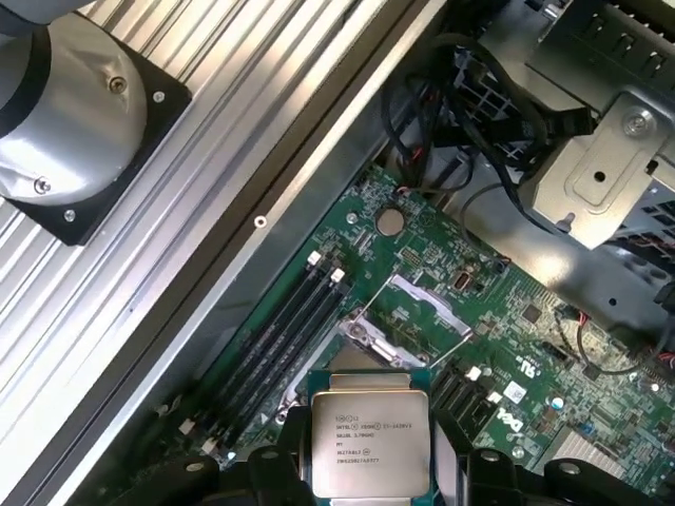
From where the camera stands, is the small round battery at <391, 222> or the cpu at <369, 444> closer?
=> cpu
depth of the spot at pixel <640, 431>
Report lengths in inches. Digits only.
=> 11.6
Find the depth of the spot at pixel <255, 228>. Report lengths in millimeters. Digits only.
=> 159
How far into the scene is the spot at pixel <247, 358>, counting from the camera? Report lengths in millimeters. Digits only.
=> 307
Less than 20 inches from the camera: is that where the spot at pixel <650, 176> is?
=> yes
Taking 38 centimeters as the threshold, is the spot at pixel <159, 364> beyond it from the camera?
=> no
